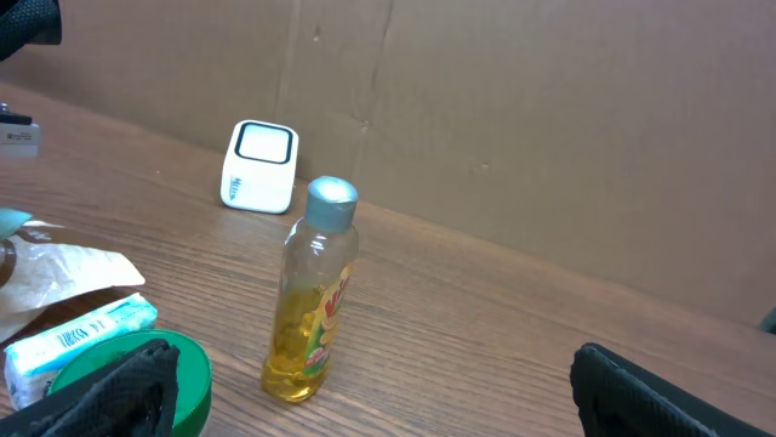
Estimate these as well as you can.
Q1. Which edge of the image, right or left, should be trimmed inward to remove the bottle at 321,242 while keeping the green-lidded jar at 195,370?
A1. right

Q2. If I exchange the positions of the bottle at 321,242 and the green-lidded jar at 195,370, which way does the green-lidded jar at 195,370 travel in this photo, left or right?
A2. right

